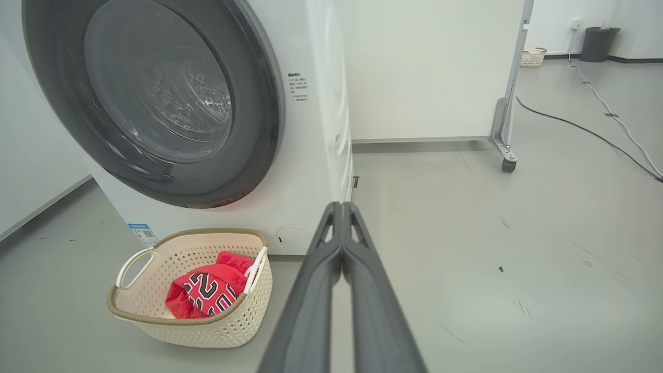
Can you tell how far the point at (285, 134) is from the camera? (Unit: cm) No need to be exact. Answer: approximately 45 cm
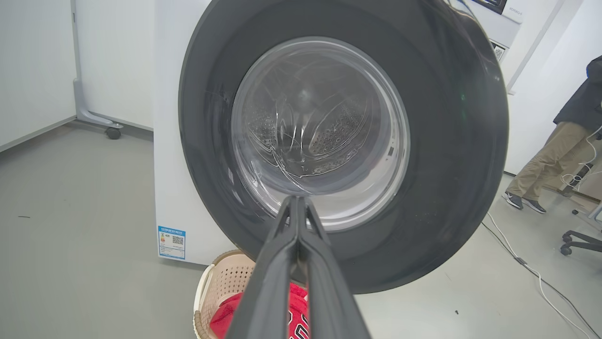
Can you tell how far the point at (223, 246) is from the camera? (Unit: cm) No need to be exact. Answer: approximately 59 cm
